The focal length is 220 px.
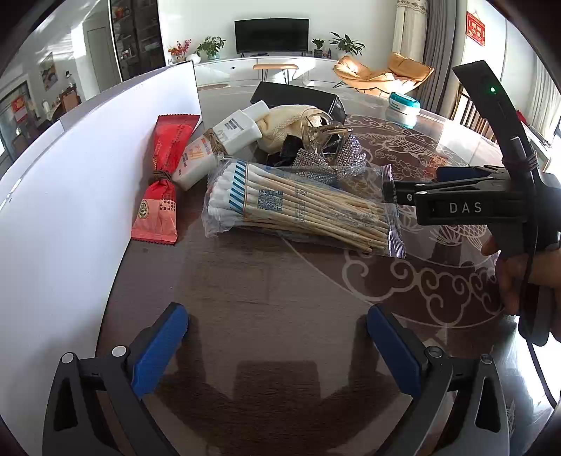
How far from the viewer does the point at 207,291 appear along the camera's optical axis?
0.407 ft

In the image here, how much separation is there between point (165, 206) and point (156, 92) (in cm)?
12.3

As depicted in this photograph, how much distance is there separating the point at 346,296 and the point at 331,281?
0.044 ft

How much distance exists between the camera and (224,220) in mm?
130

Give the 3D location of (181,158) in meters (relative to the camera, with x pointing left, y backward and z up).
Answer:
(0.087, -0.175, 0.078)

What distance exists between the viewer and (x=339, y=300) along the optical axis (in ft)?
0.392

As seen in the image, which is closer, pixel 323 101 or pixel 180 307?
pixel 180 307

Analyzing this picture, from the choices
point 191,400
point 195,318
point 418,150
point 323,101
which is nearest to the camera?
point 191,400

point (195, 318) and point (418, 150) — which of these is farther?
point (418, 150)

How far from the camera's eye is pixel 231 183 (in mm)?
129

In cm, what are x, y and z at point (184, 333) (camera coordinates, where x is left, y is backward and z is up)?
(4.9, -10.2, -4.9)

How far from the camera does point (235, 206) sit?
0.124 m

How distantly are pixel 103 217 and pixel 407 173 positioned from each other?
11.10 inches

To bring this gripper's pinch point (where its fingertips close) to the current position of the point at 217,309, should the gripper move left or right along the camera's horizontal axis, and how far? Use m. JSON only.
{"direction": "left", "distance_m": 0.033}

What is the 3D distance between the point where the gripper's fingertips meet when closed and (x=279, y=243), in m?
0.037

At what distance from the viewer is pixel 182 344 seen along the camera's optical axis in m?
0.104

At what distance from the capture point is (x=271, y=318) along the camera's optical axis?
0.114m

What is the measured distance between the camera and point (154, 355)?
68mm

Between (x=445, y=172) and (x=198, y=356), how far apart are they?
0.922 ft

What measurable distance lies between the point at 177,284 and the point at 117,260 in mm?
56

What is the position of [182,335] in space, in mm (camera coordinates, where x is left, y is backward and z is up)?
(49, -99, -49)

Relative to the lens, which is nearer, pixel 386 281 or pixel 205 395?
pixel 205 395

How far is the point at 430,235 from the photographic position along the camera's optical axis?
0.147 metres

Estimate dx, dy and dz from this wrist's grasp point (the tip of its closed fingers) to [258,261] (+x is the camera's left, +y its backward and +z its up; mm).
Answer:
(10, -5, 23)

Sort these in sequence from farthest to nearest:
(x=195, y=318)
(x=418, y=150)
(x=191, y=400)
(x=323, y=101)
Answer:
(x=418, y=150) → (x=323, y=101) → (x=195, y=318) → (x=191, y=400)

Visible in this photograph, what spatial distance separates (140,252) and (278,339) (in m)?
0.117

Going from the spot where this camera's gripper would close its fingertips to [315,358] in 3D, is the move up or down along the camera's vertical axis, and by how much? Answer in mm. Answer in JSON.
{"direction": "down", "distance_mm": 26}
